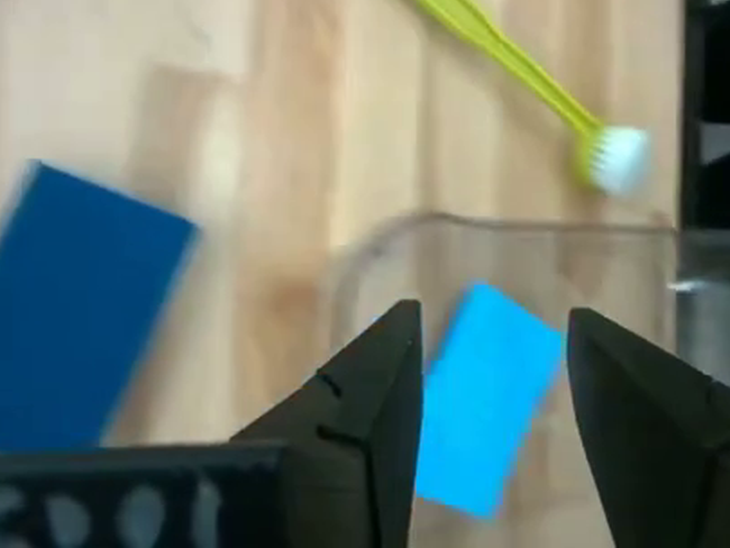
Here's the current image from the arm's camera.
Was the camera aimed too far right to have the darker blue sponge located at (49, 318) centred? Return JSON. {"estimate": "yes"}
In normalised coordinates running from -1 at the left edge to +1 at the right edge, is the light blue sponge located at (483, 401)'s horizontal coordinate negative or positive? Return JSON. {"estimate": "positive"}
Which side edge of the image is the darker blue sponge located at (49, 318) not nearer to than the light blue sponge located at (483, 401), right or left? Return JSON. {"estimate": "right"}
